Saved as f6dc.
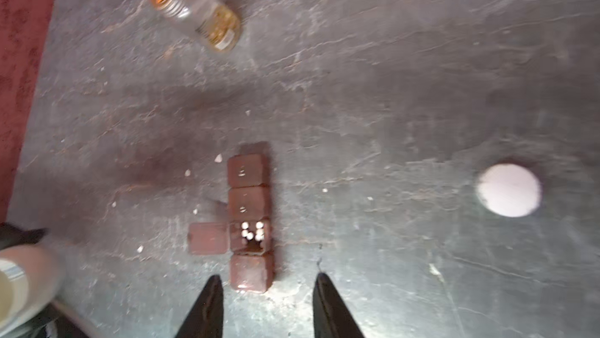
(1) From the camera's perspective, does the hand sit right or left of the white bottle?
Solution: right
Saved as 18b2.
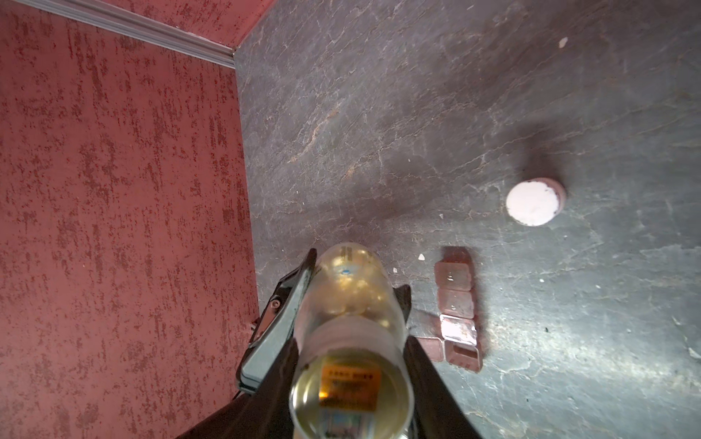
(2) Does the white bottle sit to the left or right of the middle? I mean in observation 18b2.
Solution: right
